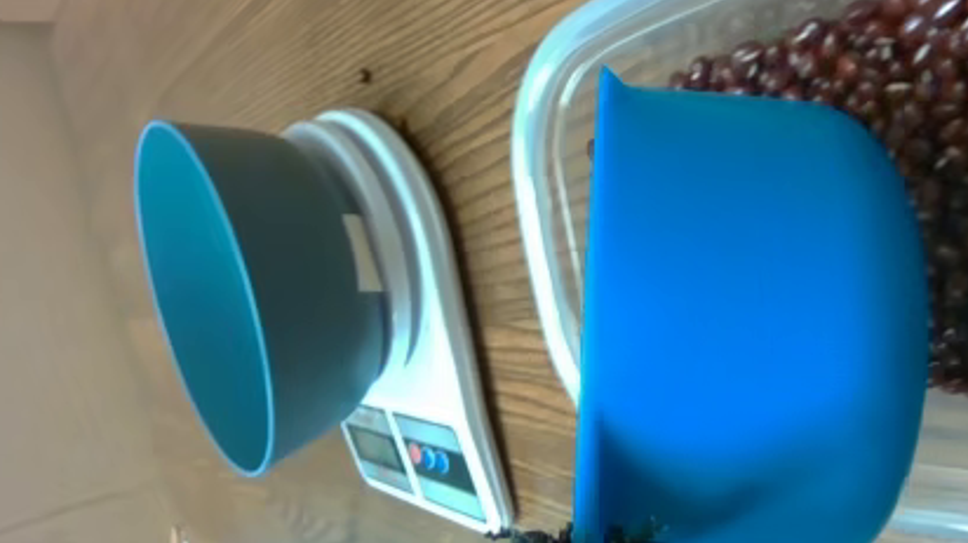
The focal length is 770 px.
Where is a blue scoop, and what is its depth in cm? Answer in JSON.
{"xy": [757, 276], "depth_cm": 10.5}
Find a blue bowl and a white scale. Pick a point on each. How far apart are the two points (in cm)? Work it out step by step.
Blue bowl: at (271, 323), depth ≈ 29.1 cm
White scale: at (419, 436), depth ≈ 39.9 cm
Gap across the image ≈ 7.0 cm
Depth gap = 39.9 - 29.1 = 10.8 cm
Distance = √(gap across the image² + depth gap²) = √(7.0² + 10.8²) = 12.9 cm
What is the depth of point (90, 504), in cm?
99.7
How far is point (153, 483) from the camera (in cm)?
104.7
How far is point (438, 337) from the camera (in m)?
0.357
